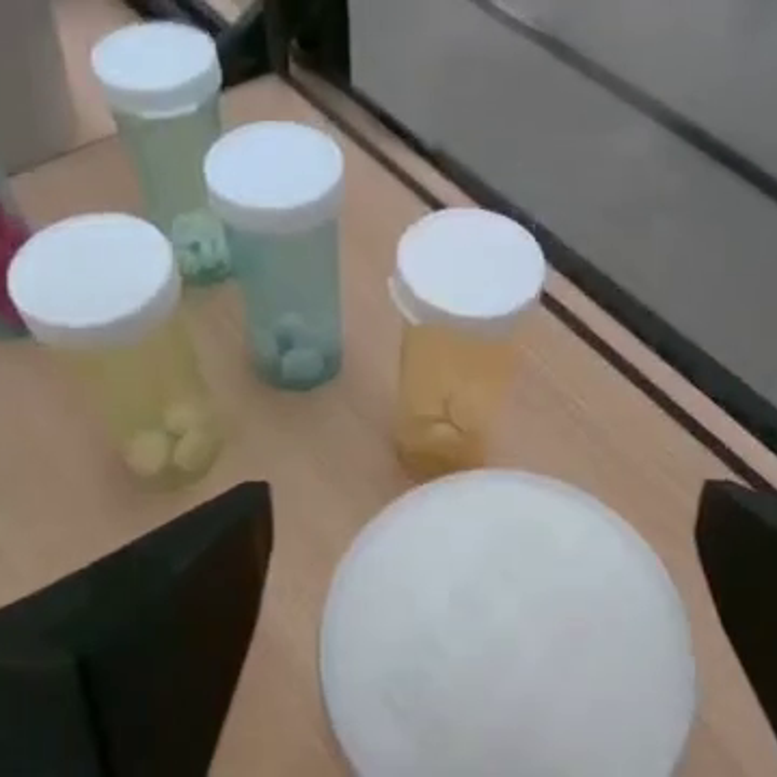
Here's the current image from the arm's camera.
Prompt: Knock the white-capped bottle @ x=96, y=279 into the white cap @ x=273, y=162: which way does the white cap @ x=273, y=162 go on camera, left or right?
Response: right

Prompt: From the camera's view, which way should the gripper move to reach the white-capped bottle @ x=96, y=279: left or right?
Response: left

